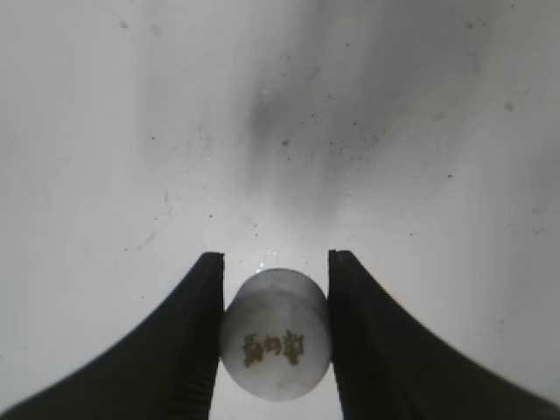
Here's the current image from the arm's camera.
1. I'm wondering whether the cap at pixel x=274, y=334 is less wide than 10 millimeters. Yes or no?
no
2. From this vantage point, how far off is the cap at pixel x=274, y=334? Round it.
Maybe 10 centimeters.
